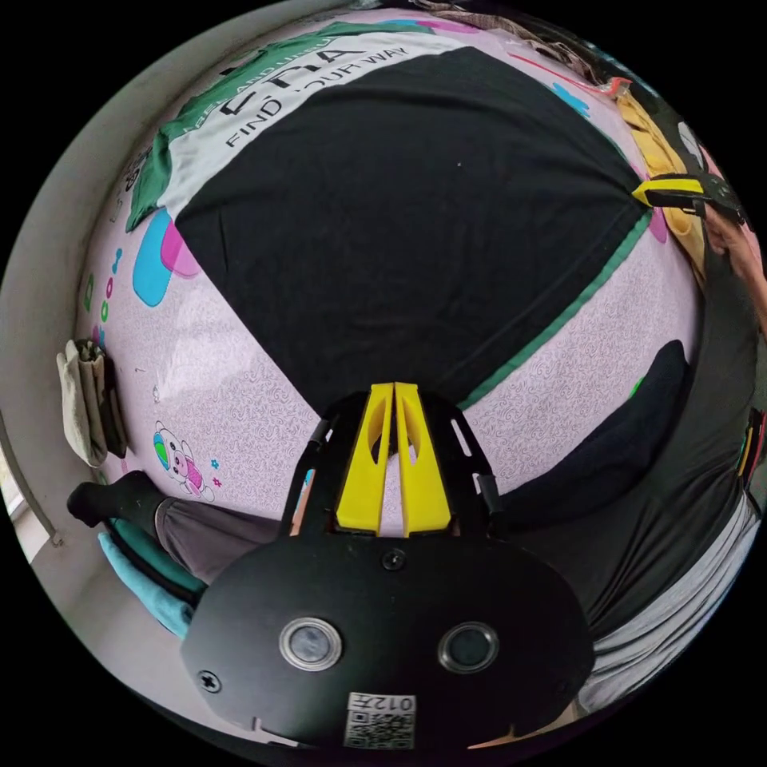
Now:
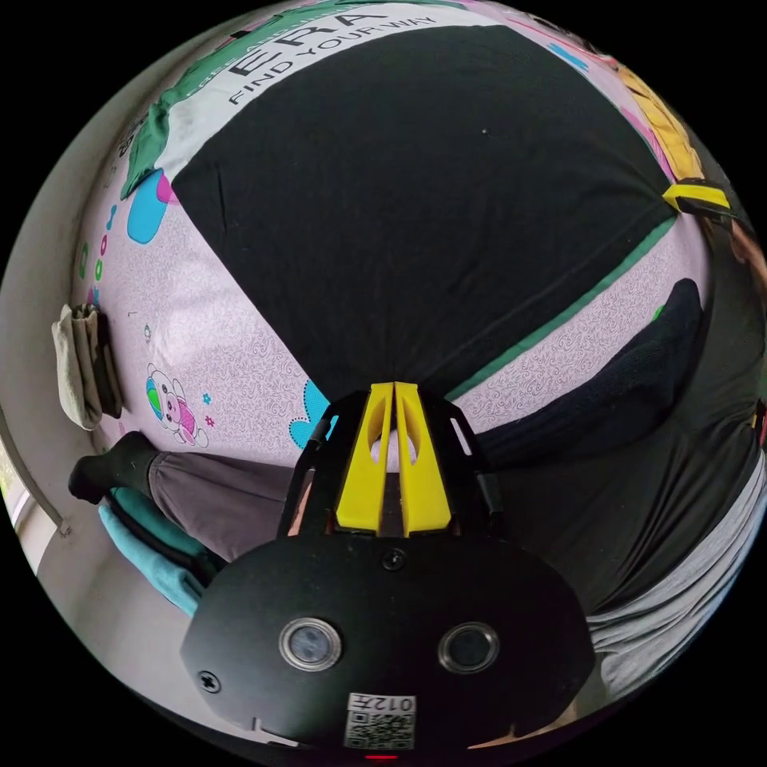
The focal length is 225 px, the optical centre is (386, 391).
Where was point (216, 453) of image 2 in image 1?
[223, 506]
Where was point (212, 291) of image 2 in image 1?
[220, 374]
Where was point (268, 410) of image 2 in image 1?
[273, 481]
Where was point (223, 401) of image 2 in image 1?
[231, 468]
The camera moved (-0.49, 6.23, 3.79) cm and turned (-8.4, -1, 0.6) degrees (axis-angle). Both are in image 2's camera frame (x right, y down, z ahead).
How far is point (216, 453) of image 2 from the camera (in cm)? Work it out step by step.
Same point in image 1: (223, 506)
Lens distortion: too large to triangulate
Depth by eye ≈ 30.1 cm
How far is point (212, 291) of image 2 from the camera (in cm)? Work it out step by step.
Same point in image 1: (220, 374)
Lens distortion: too large to triangulate
Depth by eye ≈ 20.1 cm
